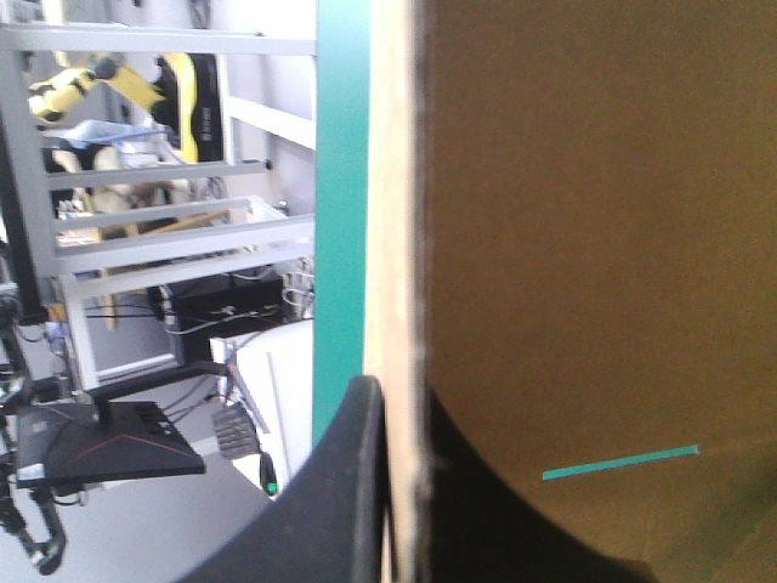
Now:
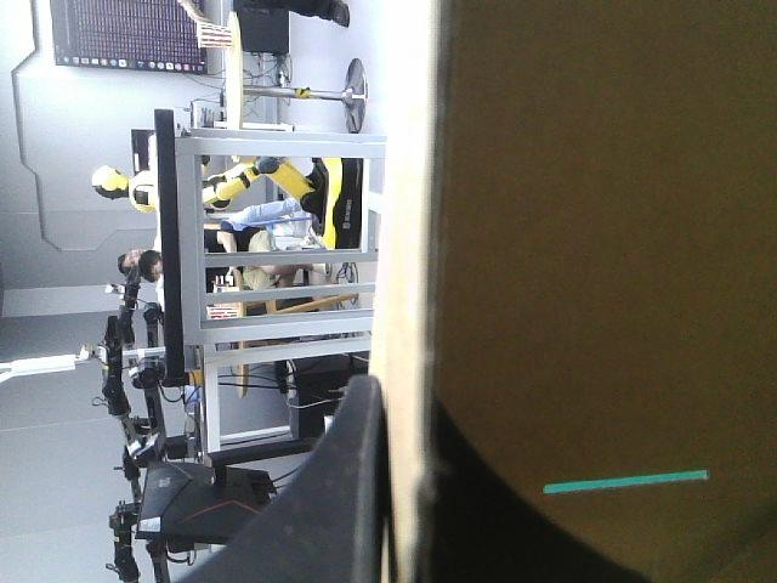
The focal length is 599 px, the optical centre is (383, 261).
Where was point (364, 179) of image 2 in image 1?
[221, 82]
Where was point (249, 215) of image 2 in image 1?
[90, 130]
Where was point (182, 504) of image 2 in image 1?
[65, 446]
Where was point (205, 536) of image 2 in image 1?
[96, 475]
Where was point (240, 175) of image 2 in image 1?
[73, 82]
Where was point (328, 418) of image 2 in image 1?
[215, 340]
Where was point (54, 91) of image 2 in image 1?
out of view
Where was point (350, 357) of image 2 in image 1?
[230, 277]
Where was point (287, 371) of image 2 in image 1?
[162, 296]
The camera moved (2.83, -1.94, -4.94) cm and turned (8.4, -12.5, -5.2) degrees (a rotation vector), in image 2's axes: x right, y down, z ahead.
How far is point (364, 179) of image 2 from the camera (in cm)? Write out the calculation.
In image 1: (221, 82)
Lens distortion: small
With the camera's turn undone = (221, 82) rotated by (-8.4, 12.5, 5.2) degrees = (370, 171)
Parallax in y = 171 − 179 = -8 px, too small to triangulate
Depth by eye ≈ 261.0 cm
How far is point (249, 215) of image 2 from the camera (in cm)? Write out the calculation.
In image 1: (90, 130)
Lens distortion: small
With the camera's turn undone = (90, 130) rotated by (-8.4, 12.5, 5.2) degrees = (251, 208)
Parallax in y = 208 − 215 = -7 px, too small to triangulate
Depth by eye ≈ 297.6 cm
